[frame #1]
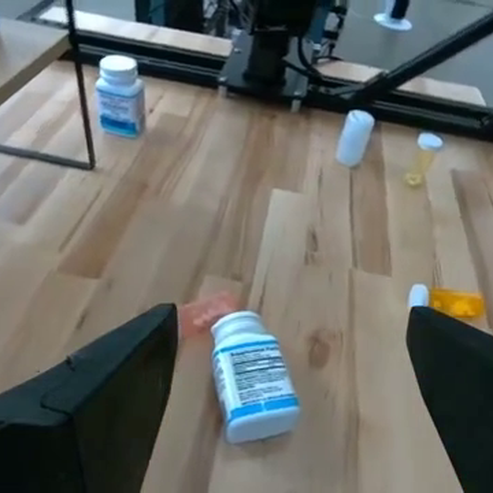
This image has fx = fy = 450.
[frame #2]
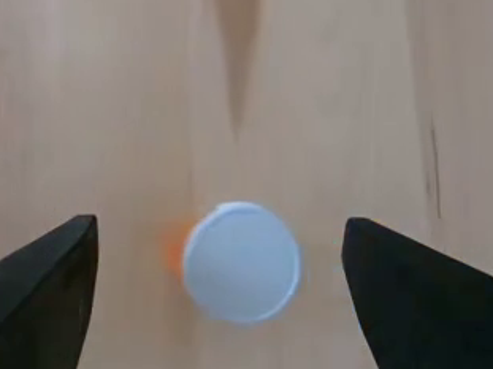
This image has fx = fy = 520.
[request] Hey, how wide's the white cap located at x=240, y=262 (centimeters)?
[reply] 2.7 centimeters.
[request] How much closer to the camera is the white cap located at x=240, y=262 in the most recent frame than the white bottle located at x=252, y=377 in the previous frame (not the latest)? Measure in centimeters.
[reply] 18.4 centimeters.
